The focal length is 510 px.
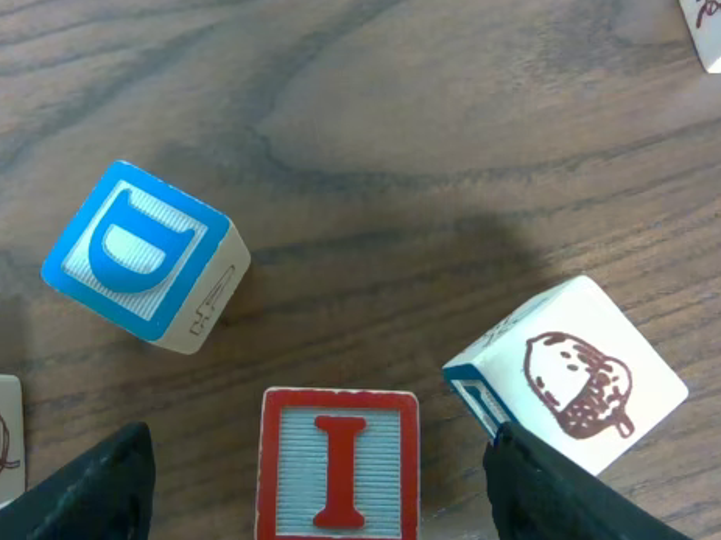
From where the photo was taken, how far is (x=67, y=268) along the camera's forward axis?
0.096m

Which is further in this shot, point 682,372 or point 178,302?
point 682,372

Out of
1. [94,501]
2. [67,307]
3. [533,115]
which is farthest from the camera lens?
[533,115]

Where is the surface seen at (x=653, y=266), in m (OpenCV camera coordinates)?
(0.076, -0.001, 0.139)

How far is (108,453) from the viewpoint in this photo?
78 mm

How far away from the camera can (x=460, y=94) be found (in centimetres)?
14.8

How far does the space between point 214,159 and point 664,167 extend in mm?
124

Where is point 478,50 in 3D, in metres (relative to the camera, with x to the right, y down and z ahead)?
(0.034, -0.064, 0.151)

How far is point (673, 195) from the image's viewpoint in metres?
0.145

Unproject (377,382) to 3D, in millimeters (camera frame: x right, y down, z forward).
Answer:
(4, 28, 126)

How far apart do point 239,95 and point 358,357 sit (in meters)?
0.081

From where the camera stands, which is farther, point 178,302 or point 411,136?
point 411,136

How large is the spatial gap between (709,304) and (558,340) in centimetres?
6.5

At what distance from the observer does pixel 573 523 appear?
0.065 meters

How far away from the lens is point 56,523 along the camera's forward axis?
6.3 centimetres

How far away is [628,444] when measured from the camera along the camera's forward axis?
97 millimetres

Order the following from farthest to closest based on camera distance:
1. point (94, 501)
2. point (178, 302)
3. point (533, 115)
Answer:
point (533, 115)
point (178, 302)
point (94, 501)

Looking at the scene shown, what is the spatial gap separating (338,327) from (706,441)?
93mm

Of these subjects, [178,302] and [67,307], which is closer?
[178,302]

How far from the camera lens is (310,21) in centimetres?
15.0

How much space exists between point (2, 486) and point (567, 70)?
0.594 ft

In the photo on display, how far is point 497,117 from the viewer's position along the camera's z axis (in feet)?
0.481

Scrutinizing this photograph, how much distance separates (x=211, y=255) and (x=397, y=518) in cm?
6.0
